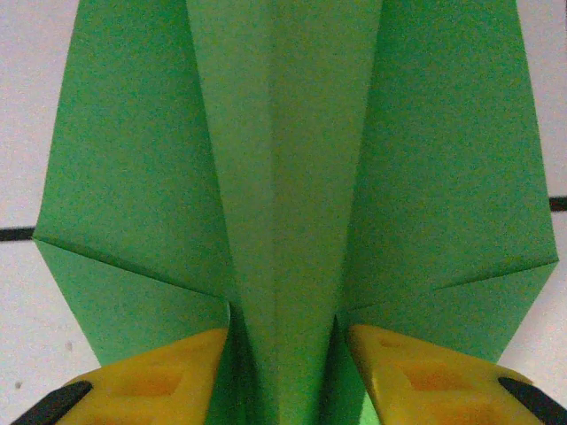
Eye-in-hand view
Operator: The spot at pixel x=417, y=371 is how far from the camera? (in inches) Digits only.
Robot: 2.7
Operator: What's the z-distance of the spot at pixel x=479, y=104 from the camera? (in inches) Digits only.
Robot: 3.5
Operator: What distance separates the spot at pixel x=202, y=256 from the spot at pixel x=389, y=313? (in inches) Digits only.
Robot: 2.0
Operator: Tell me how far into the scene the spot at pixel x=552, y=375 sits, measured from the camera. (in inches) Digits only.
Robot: 3.5
